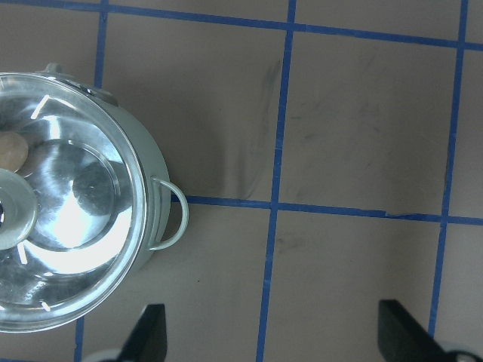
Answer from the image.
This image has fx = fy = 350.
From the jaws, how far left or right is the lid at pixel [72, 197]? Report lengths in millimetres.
Left 214 millimetres.
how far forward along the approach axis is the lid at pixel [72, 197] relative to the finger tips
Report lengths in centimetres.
25.4 centimetres.
